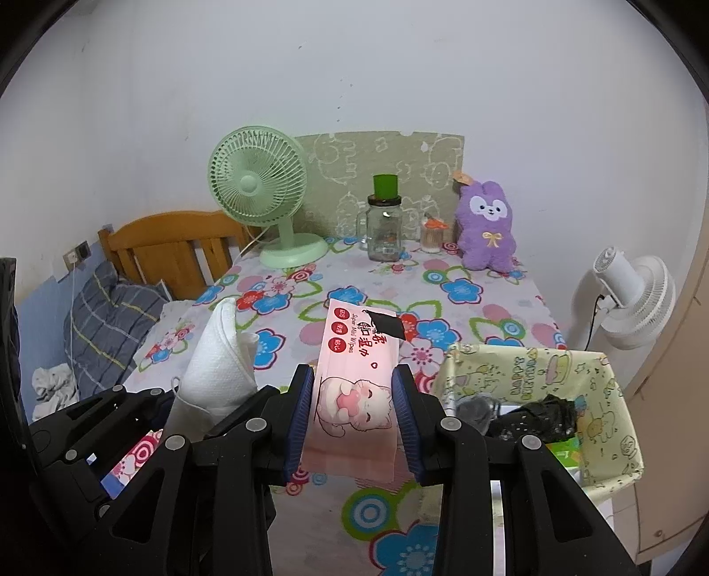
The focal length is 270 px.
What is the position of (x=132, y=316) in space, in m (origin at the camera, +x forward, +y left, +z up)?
(0.759, 0.805, -0.044)

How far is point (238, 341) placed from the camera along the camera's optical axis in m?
0.120

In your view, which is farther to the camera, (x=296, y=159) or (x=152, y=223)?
(x=152, y=223)

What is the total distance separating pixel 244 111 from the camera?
1.853ft

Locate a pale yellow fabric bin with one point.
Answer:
(616, 395)

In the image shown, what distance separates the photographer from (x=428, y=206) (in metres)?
0.645

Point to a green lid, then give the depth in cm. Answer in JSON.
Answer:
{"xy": [385, 187], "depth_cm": 51.8}

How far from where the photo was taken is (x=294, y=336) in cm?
41.8

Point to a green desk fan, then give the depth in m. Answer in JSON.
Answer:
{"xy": [259, 186], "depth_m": 0.461}

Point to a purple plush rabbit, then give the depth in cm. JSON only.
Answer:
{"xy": [485, 231], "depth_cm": 52.2}

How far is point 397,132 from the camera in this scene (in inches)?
21.73

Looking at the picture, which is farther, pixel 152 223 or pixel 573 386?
pixel 152 223

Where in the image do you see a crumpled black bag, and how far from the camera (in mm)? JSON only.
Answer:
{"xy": [541, 417], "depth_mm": 198}

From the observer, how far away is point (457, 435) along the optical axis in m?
0.071

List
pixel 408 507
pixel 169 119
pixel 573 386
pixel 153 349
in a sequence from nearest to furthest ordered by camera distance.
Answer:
pixel 408 507
pixel 573 386
pixel 153 349
pixel 169 119

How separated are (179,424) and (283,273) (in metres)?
0.511

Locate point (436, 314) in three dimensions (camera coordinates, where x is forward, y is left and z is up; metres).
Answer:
(0.439, -0.139, -0.018)

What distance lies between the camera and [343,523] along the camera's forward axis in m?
0.195

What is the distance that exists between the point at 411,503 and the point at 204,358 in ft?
0.753

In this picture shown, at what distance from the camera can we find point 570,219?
551 millimetres

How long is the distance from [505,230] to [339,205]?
422mm

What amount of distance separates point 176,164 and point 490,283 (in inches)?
38.40

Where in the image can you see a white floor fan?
[629,288]
